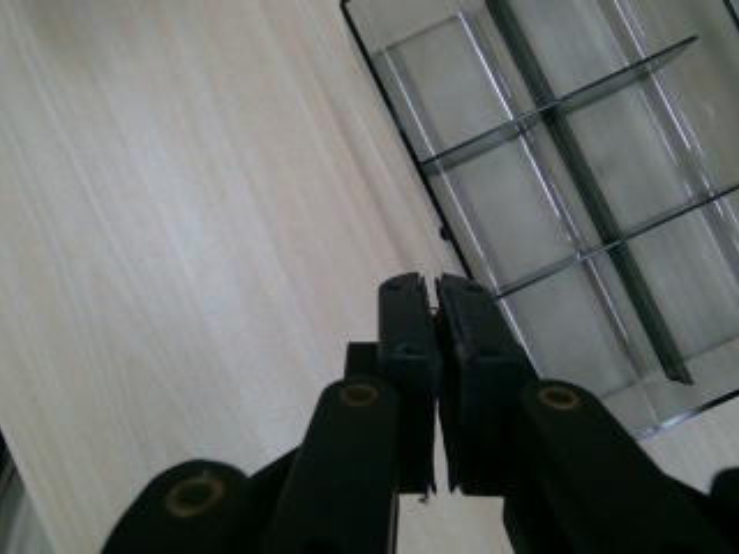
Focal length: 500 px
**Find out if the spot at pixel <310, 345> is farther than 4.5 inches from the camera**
yes

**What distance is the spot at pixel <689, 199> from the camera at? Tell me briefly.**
Approximately 8.3 inches.

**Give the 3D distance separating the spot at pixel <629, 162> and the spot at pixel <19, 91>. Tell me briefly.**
Straight line: 11.0 inches.

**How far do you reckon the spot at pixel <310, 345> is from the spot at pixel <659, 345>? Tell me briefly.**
Close to 5.8 inches.

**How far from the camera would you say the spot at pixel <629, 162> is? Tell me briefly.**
I'd estimate 8.4 inches.

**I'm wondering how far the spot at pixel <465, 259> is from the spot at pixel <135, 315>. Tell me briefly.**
5.9 inches

